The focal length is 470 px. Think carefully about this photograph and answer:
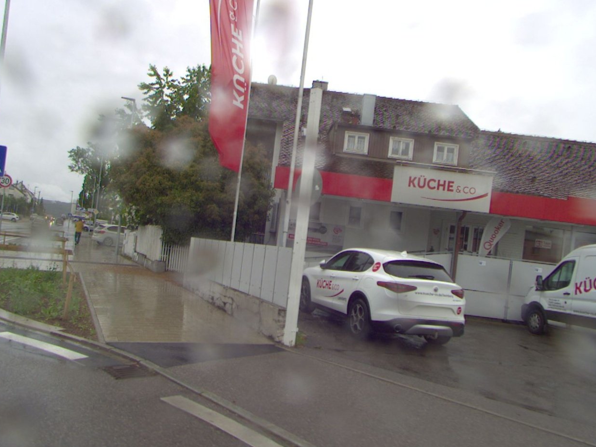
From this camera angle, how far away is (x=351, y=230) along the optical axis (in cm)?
1686

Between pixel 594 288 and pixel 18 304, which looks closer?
pixel 18 304

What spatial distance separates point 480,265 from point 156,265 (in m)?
10.6

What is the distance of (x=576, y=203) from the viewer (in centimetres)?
1403

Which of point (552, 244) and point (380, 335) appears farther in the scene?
point (552, 244)

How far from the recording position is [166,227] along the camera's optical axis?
16.3 metres

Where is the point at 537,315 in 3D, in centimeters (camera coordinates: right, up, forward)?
(635, -236, 1302)

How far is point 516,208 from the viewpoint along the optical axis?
13929 mm

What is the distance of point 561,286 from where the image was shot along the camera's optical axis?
12.5 metres

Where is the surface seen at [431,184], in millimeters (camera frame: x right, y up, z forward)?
(3740, 1050, 13807)

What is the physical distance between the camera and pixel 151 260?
58.0 feet

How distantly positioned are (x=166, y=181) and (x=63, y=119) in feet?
13.2

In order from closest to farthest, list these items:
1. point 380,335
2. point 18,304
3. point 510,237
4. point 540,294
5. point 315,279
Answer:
1. point 18,304
2. point 380,335
3. point 315,279
4. point 540,294
5. point 510,237

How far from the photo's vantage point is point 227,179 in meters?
16.8

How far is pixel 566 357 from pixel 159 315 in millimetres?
7998

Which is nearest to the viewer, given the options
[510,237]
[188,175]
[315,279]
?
[315,279]

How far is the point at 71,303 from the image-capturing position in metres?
7.68

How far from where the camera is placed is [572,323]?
38.4 feet

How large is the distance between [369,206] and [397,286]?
8.92 m

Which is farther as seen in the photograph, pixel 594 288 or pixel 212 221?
pixel 212 221

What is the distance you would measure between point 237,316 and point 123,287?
4251 millimetres

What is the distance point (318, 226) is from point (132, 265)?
7.97m

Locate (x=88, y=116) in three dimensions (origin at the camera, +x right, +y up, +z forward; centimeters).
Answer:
(-539, 265, 1195)
